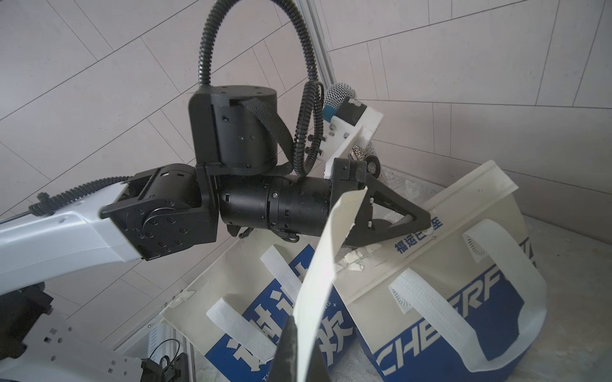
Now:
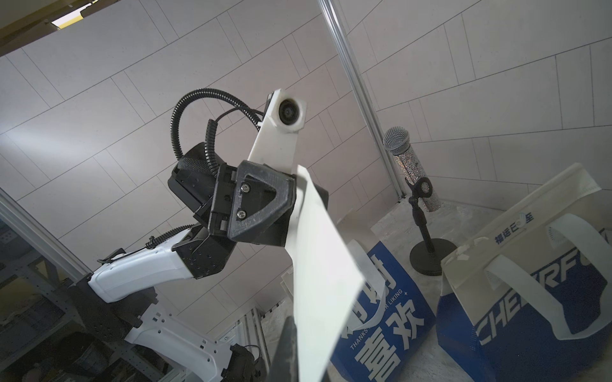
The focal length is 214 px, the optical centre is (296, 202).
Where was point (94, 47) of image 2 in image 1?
out of view
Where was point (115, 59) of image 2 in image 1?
out of view
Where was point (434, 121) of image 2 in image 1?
[395, 74]
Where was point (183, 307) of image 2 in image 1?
[85, 300]
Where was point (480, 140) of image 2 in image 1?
[442, 106]
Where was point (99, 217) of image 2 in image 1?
out of view
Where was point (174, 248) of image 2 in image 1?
moved
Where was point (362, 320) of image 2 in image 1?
hidden
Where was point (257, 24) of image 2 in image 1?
out of view
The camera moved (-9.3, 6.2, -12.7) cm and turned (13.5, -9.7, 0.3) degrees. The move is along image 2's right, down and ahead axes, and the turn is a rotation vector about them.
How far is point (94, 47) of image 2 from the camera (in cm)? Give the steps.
Same point in image 1: out of view, so can't triangulate
Estimated depth ≈ 56.2 cm
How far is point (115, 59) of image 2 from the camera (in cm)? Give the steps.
Same point in image 1: out of view, so can't triangulate
Estimated depth ≈ 58.0 cm
